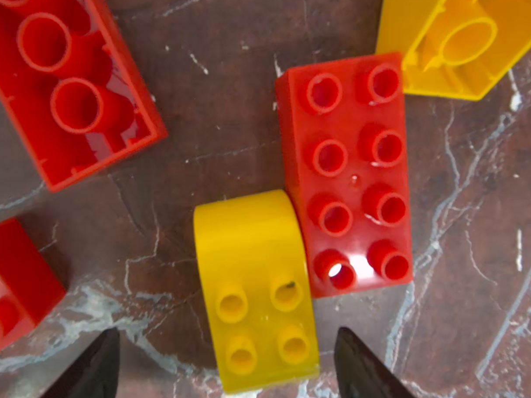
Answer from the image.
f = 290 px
Query: If a plate must go to the right of both the red brick near (347,172) and the rounded yellow brick near (255,285) in the image, which one must it go beside, the rounded yellow brick near (255,285) or the red brick near (347,172)?
Result: the red brick
Query: Suppose I rotate this shot 90° clockwise to make it portrait. Will the red brick near (347,172) sit lower or higher in the frame than the rounded yellow brick near (255,285)?
Result: lower
Query: Sweeping upward from the bottom border of the picture, would the red brick near (347,172) be reached before the rounded yellow brick near (255,285)?
Result: no
